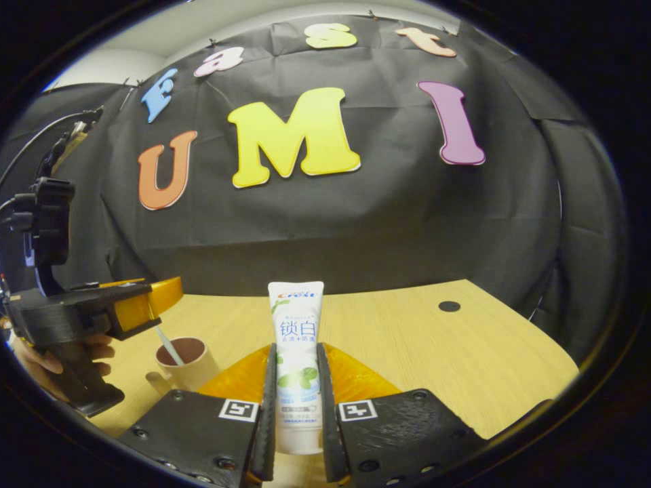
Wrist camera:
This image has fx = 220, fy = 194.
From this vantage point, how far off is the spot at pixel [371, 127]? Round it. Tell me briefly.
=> 19 inches.
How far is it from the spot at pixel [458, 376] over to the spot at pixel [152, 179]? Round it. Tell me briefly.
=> Around 42 inches, point to point.
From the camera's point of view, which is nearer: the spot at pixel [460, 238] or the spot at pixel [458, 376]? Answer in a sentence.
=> It's the spot at pixel [458, 376].
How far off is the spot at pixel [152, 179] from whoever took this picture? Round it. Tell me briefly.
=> Somewhere near 24 inches.
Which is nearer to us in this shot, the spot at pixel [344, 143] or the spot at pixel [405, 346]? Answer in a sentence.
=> That would be the spot at pixel [405, 346].
